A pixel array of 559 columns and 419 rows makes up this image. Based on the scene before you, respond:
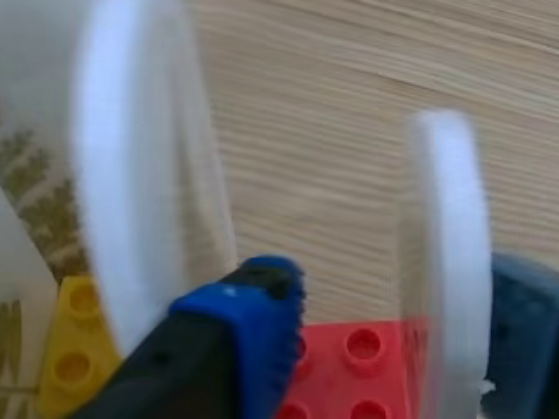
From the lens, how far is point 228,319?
11.2 centimetres

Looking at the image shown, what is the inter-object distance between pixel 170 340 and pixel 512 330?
2.30 inches

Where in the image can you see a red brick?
[349, 407]

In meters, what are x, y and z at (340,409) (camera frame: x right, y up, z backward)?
(0.013, -0.042, -0.140)

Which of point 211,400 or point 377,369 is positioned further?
point 377,369

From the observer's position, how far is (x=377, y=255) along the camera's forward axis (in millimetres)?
186

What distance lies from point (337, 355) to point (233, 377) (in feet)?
0.143

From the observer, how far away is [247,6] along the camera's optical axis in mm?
235

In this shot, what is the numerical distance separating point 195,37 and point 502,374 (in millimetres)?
149

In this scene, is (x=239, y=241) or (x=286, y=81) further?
(x=286, y=81)

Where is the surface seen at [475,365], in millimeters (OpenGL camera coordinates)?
(33, -26, -111)

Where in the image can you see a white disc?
(447, 295)

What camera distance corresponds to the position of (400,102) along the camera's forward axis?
216mm

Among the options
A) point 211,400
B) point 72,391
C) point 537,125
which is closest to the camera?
point 211,400

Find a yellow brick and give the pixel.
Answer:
[76, 349]

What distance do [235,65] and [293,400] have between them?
0.117m

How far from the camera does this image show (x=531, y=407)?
112mm

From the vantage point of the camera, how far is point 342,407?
5.54 inches

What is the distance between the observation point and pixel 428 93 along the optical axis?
21.9 centimetres

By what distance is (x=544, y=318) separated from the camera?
0.108 metres
